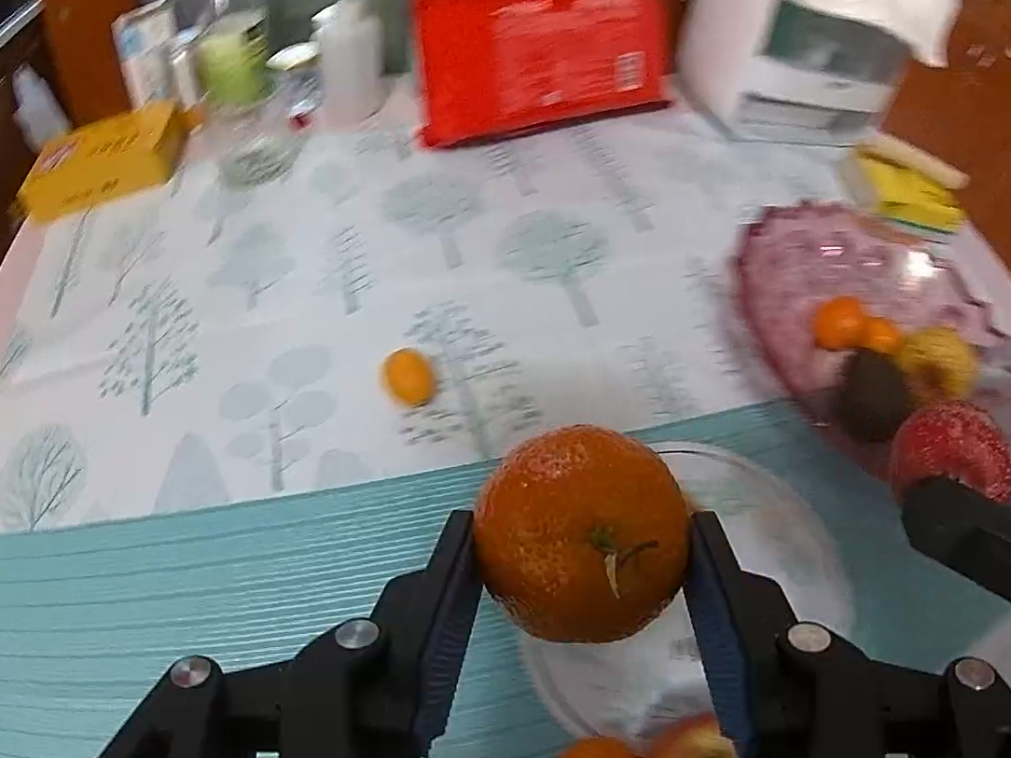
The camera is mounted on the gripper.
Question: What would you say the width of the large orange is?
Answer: 4.0 cm

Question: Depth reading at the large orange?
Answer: 9.9 cm

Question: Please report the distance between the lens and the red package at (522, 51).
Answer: 46.6 cm

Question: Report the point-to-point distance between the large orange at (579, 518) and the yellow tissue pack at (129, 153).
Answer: 57.6 cm

